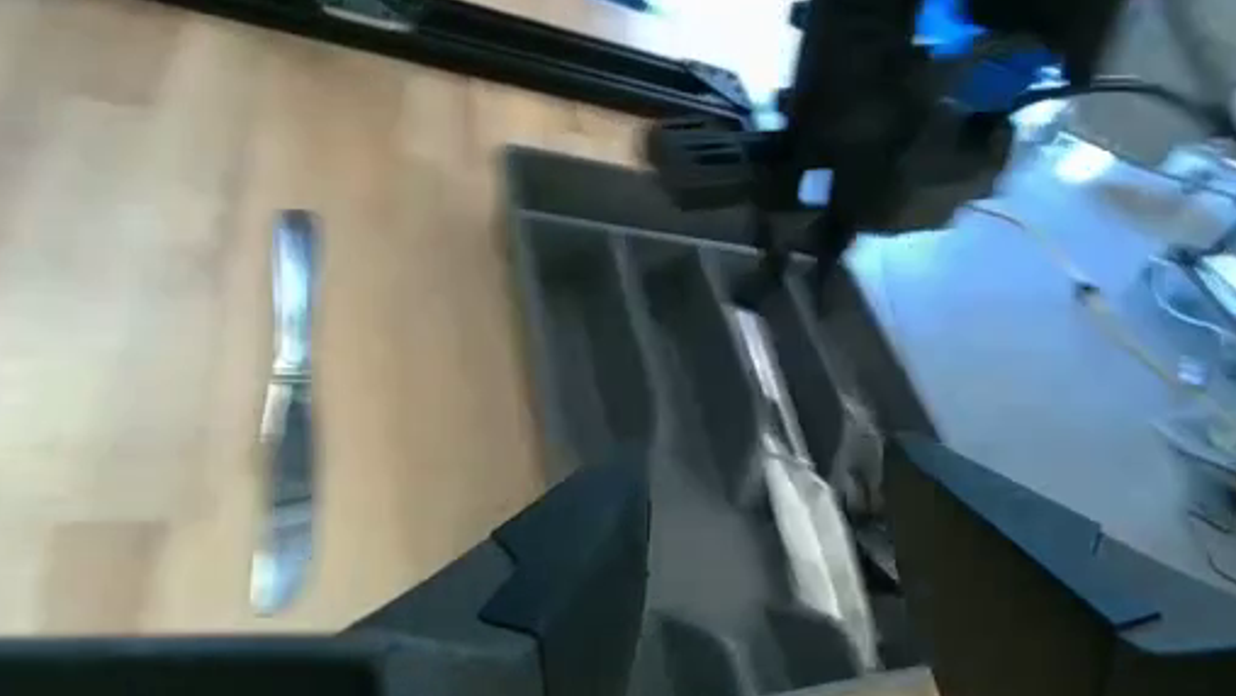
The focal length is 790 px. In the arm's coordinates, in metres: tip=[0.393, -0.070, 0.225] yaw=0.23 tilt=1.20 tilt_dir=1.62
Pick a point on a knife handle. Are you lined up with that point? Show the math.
Knife handle: at (298, 237)
Going straight down, the gripper lands: below the picture
Gap right in the picture ≈ -0.135 m
Gap up in the picture ≈ 0.268 m
Picture right, in the arm's axes = (cos(yaw), sin(yaw)) = (cos(0.23), sin(0.23)) = (0.974, 0.228)
Picture up, in the arm's axes = (-sin(yaw), cos(yaw)) = (-0.228, 0.974)
Move = gap right × picture right + gap up × picture up = -0.135 × (0.974, 0.228) + 0.268 × (-0.228, 0.974) = (-0.193, 0.230) m
New position = tip + move = (0.393, -0.070) + (-0.193, 0.230) = (0.200, 0.160) m
Length of the move = √((-0.193)² + 0.230²) = 0.300 m
Lined up (within 0.02 m)? 0.300 ≥ 0.02, so no
